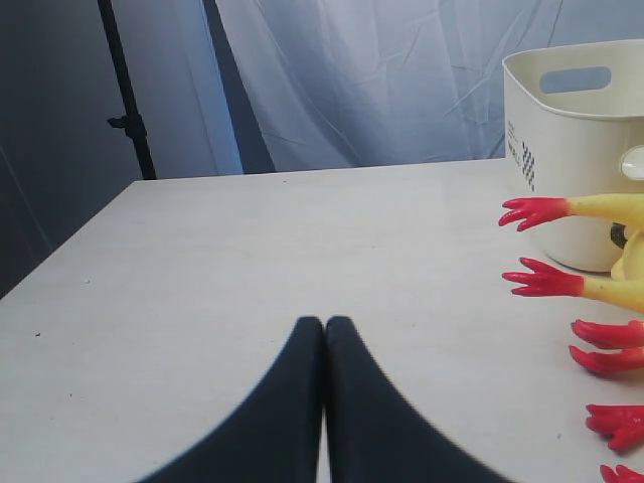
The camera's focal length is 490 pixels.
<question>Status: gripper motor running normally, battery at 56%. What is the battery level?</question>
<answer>The battery is at 56%.</answer>
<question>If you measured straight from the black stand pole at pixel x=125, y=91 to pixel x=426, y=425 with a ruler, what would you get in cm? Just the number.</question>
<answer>86.9</answer>
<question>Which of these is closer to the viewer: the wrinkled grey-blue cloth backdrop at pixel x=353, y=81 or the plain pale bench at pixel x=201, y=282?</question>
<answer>plain pale bench</answer>
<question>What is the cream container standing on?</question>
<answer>The cream container is standing on the pale tabletop.</answer>
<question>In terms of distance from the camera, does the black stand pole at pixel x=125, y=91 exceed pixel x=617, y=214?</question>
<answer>yes</answer>
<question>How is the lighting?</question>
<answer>The lighting is soft and fairly even, with the left side of the backdrop darker.</answer>
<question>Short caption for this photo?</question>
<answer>Red and yellow objects on a pale table</answer>
